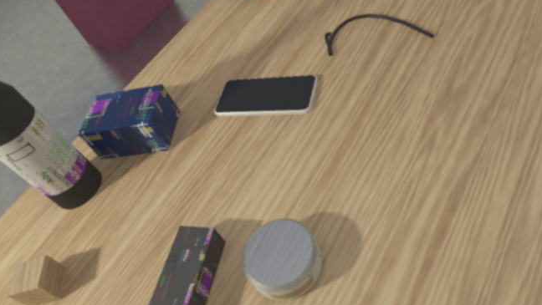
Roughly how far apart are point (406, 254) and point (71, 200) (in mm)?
472

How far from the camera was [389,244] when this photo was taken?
491 mm

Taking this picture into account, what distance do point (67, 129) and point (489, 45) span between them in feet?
6.756

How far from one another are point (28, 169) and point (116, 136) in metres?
0.124

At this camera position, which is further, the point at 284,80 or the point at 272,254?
the point at 284,80

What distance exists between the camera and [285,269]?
0.473 m

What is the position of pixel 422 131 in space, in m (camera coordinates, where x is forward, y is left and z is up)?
(0.568, -0.196, 0.027)

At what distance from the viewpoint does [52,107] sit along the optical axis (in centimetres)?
237.6

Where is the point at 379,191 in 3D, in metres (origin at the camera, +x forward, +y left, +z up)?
(0.535, -0.131, -0.047)

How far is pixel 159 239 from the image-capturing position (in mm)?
594

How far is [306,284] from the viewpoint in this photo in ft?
1.560

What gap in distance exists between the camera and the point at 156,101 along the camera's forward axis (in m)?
0.674

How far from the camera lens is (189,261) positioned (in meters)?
0.513

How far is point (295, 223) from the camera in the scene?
1.651 feet

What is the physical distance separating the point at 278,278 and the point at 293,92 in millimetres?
304
